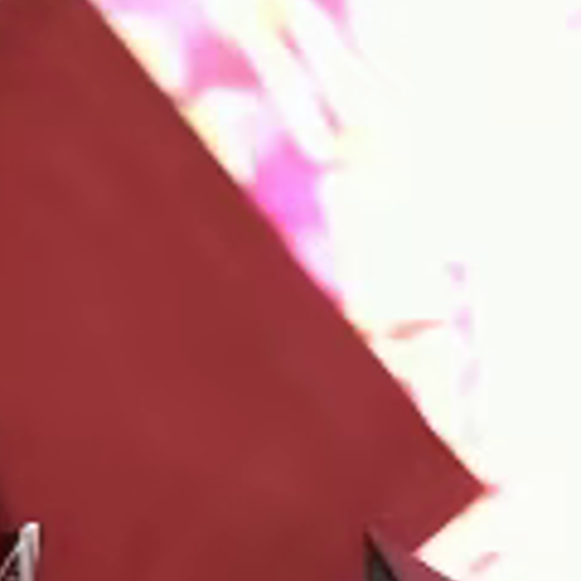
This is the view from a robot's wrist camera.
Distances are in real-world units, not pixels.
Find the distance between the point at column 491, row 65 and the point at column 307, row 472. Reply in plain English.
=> Roughly 10.9 cm.
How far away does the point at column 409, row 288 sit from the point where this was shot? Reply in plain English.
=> The point at column 409, row 288 sits about 27.3 cm away.
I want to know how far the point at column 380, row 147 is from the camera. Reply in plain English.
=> Depth: 27.5 cm.
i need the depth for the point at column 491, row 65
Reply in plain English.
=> I'd say 26.3 cm.
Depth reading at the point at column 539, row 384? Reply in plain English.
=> About 25.9 cm from the camera.
